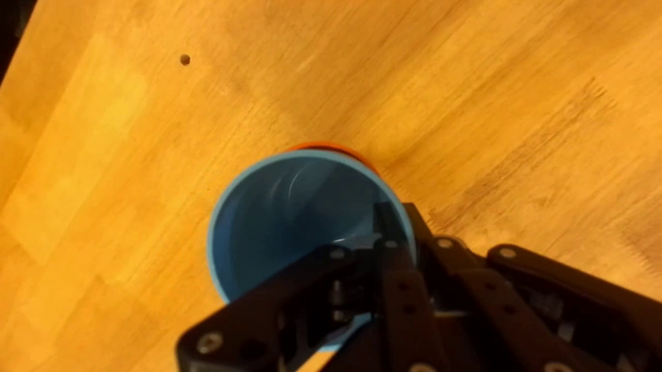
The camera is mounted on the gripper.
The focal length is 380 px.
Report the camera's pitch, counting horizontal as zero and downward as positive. roughly 67 deg
